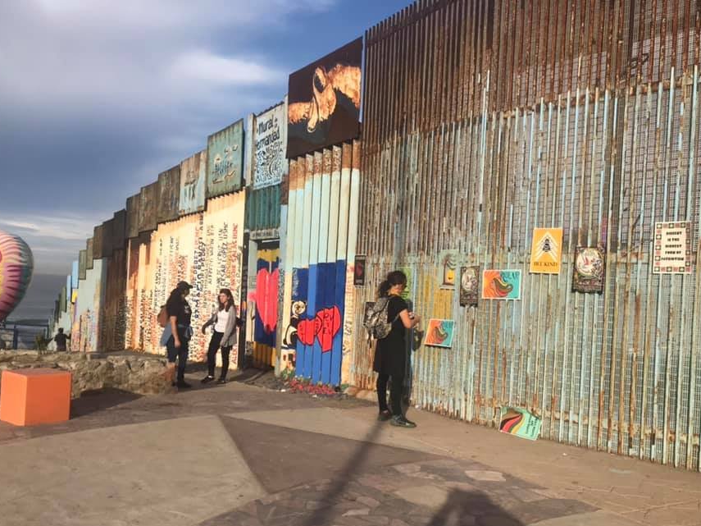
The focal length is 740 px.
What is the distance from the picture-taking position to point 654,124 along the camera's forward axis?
22.1 feet

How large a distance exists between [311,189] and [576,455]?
22.4 ft

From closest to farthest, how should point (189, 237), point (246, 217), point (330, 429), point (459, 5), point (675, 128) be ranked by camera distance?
point (675, 128)
point (330, 429)
point (459, 5)
point (246, 217)
point (189, 237)

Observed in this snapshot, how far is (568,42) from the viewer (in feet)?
24.9

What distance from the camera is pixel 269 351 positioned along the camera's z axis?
1363 centimetres

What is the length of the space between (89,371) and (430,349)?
440 centimetres

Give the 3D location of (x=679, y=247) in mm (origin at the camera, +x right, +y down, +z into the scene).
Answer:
(2861, -136, 6444)

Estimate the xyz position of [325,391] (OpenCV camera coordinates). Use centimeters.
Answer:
(-37, 188, 1075)

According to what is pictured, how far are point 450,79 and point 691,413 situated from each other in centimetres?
493

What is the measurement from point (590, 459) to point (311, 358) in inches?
226

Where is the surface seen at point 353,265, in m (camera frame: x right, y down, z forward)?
(0.05, 0.04, 10.95)

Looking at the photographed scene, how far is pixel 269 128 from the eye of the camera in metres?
14.1

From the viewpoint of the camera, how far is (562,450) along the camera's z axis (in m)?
6.96

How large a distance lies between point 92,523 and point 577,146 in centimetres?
554

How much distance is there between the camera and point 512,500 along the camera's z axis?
5276 millimetres

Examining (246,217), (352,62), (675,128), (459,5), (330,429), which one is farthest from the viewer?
(246,217)

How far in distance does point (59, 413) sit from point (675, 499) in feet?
19.1

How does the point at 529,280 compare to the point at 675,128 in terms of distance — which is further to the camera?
the point at 529,280

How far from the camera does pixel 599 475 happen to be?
6.06 m

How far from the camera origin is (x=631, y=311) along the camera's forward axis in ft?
22.2

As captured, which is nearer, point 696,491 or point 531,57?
point 696,491

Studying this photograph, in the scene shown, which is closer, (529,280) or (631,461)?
(631,461)

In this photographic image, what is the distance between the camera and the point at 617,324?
22.5 ft
